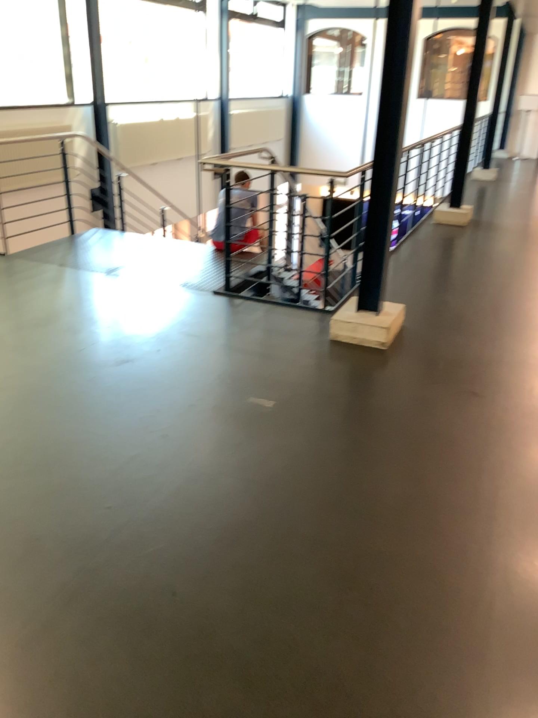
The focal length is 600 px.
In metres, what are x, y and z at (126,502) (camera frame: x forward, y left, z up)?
(2.36, 0.56, -0.60)

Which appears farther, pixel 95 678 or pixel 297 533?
pixel 297 533

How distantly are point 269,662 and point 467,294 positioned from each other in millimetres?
3750

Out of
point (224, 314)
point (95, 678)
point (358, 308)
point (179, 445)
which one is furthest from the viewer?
point (224, 314)

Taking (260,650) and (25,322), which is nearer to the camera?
(260,650)

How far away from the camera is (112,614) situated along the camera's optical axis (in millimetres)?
1863

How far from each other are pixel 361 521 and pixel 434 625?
1.64ft

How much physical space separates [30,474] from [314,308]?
8.10 feet

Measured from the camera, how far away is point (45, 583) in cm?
197

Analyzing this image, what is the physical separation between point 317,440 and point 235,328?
1.43 meters

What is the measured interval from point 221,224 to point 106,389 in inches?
74.8

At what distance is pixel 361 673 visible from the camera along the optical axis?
171cm

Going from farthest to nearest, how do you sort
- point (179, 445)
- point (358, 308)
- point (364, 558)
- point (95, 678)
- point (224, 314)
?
point (224, 314) > point (358, 308) > point (179, 445) > point (364, 558) > point (95, 678)

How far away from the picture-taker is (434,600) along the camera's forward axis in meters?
1.95

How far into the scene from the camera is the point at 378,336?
379 centimetres

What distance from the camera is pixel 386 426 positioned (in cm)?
295

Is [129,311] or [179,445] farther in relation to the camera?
[129,311]

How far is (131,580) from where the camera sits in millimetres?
1992

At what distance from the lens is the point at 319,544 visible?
218 cm

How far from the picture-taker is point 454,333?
4.08m

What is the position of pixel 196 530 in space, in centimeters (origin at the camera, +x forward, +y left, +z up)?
(223, 27, -67)

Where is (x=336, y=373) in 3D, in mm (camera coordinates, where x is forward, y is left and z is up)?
(3488, -399, -128)

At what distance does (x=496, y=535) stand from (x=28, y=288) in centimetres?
390
